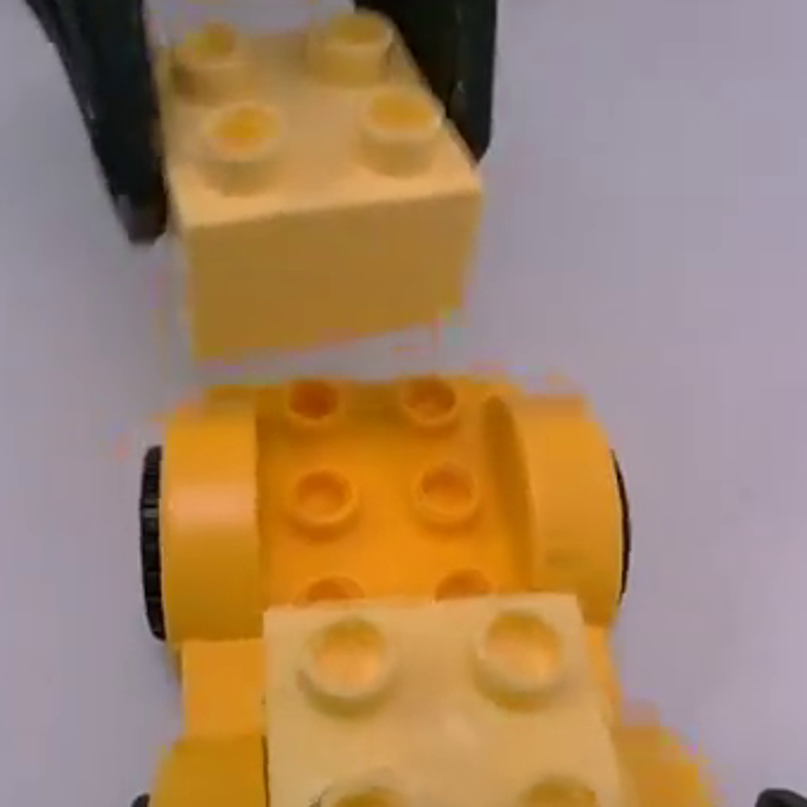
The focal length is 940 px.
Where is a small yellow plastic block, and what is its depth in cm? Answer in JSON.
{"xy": [321, 176], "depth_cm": 9.7}
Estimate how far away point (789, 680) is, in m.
0.134
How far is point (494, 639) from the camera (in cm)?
9.1
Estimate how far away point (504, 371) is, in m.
0.169
